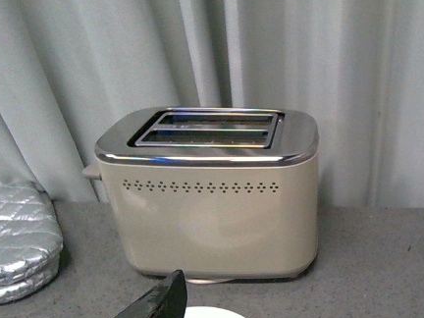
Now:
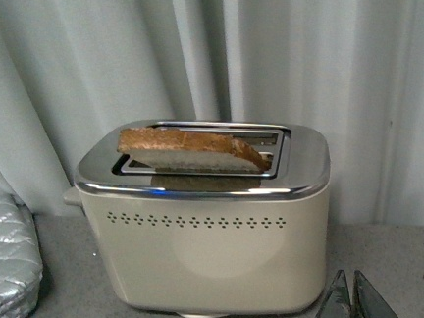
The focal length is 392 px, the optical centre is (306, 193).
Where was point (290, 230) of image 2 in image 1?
[282, 194]
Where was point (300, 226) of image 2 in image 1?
[292, 191]
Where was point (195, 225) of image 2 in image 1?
[199, 190]
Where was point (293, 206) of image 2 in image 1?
[285, 172]
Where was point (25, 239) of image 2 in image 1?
[46, 217]
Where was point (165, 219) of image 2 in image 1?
[173, 185]
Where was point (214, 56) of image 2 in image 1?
[217, 51]
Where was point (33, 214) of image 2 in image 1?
[52, 200]
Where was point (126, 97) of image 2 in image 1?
[138, 88]
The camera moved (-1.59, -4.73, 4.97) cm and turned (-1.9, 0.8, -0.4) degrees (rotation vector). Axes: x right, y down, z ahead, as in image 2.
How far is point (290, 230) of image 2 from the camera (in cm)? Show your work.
In image 1: (282, 194)
Lens distortion: small
With the camera's turn undone = (282, 194) rotated by (1.9, -0.8, 0.4) degrees = (277, 181)
Shift in y = 181 - 230 = -49 px
Pixels from centre = 181 - 193 = -12 px
Depth = (focal length × move down - pixels from centre × move ahead) / shift = (392 × (-4.73) - (-12) × 4.97) / (-49) = (-1854.16 - (-59.64)) / (-49) = -1794.52 / (-49) = 36.6 cm
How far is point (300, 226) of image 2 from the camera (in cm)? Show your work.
In image 1: (292, 191)
Lens distortion: small
With the camera's turn undone = (292, 191) rotated by (1.9, -0.8, 0.4) degrees = (287, 178)
Shift in y = 178 - 226 = -48 px
Pixels from centre = 178 - 193 = -15 px
Depth = (focal length × move down - pixels from centre × move ahead) / shift = (392 × (-4.73) - (-15) × 4.97) / (-48) = (-1854.16 - (-74.55)) / (-48) = -1779.61 / (-48) = 37.1 cm
